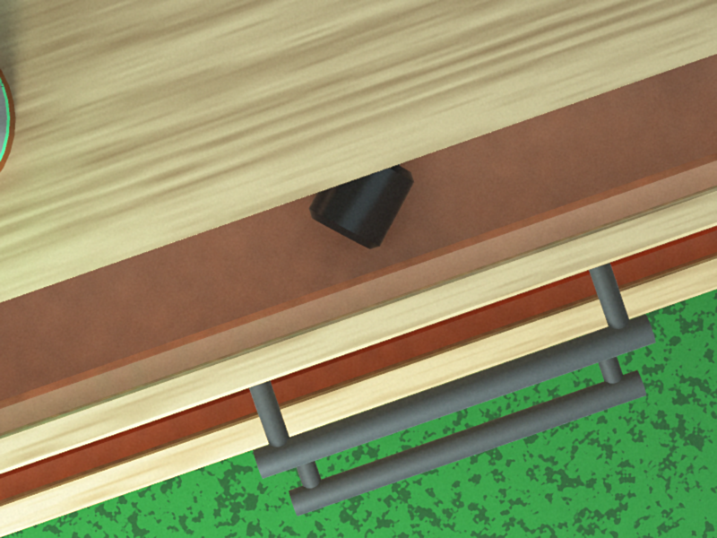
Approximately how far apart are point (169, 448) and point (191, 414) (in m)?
0.023

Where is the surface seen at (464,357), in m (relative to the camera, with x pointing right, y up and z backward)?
(0.041, -0.034, -0.960)

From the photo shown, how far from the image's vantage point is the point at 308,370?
3.231ft

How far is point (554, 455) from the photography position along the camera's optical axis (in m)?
1.184

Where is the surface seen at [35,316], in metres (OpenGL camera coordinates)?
(-0.122, -0.018, -0.946)

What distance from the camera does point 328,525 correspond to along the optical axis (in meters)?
1.185

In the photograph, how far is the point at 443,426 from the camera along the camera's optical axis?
3.883ft

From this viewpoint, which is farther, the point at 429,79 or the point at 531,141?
the point at 531,141

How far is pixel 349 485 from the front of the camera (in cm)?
100.6

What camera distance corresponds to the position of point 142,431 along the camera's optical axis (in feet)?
3.214

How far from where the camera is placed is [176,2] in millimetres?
834

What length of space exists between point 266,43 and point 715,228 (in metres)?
0.241

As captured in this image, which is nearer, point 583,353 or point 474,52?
point 474,52

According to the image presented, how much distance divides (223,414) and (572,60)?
22.9 centimetres

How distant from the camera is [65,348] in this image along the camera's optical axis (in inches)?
37.26

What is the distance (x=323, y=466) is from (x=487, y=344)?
0.795 ft

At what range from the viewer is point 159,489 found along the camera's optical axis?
3.886 ft

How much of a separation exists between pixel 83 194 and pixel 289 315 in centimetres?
8.5

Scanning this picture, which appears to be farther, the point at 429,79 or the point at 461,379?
the point at 461,379

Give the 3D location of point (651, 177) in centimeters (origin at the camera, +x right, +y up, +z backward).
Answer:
(10.8, 3.4, -92.5)

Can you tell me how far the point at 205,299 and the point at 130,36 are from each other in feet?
0.473
